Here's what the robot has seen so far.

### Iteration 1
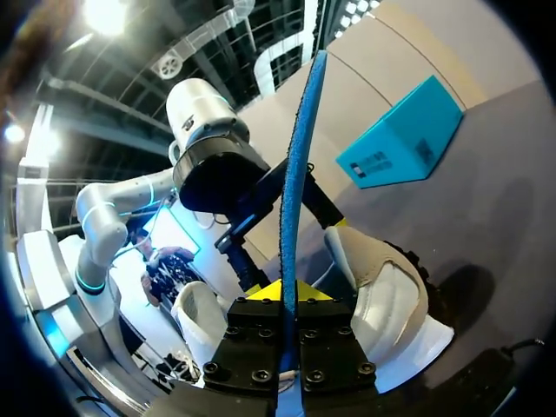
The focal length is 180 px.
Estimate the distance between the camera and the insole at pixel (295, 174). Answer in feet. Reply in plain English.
Judging by eye, the insole at pixel (295, 174) is 0.3 ft from the camera.
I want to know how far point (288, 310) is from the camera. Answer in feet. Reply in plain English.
Measured from the camera, point (288, 310) is 0.3 ft away.
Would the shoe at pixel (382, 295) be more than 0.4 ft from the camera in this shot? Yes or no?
No.

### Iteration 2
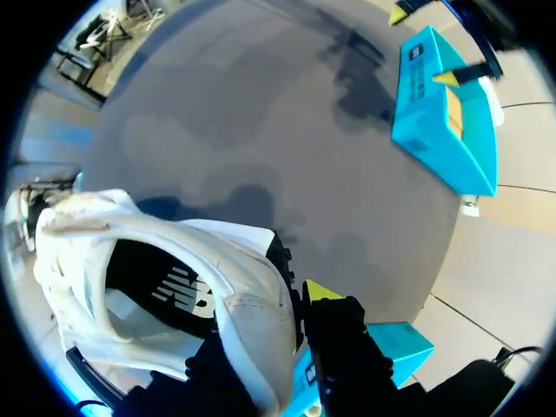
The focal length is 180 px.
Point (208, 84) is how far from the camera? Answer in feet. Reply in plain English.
The depth of point (208, 84) is 0.8 ft.
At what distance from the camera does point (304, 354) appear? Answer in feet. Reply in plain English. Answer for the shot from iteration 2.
Point (304, 354) is at a depth of 1.1 ft.
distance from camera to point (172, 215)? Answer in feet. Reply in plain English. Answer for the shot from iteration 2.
The camera depth at point (172, 215) is 0.9 ft.
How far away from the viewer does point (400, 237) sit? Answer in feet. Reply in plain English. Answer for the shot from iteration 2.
The distance between the lens and point (400, 237) is 1.1 ft.
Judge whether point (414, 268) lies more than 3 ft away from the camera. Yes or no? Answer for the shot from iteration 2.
No.
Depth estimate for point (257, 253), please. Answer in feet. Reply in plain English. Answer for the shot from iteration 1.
Along the camera's viewing axis, point (257, 253) is 6.4 ft out.
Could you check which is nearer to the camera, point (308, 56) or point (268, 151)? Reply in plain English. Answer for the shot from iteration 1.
In the depth comparison of point (308, 56) and point (268, 151), the closer one is point (268, 151).
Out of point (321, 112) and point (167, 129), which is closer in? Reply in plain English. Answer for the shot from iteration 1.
Comparing point (321, 112) with point (167, 129), the nearer to the camera is point (321, 112).
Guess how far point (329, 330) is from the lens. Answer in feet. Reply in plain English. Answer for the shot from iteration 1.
The camera depth at point (329, 330) is 0.2 ft.
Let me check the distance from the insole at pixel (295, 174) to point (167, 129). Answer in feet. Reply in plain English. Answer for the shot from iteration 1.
distance from the insole at pixel (295, 174) to point (167, 129) is roughly 19.6 ft
